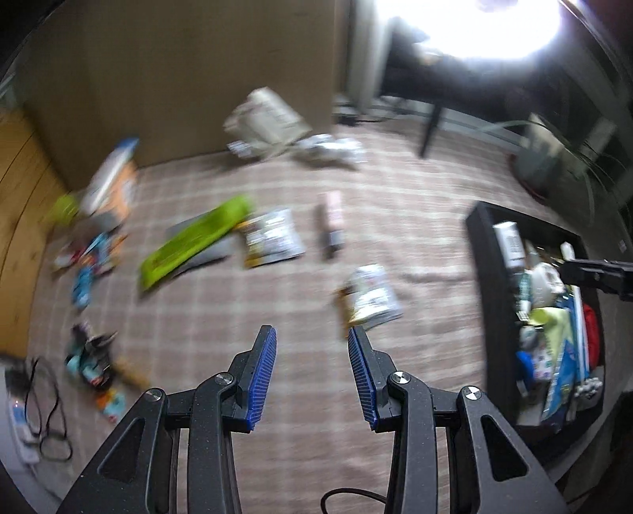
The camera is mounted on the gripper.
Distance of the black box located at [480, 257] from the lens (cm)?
24.6
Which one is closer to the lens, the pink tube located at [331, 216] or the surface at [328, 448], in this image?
surface at [328, 448]
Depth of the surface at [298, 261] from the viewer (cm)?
25.7
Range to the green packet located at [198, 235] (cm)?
24.9
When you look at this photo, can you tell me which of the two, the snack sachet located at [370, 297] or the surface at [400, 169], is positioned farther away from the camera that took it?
surface at [400, 169]
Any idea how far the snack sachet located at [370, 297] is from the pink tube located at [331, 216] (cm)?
9.7
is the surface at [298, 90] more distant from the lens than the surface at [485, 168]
no
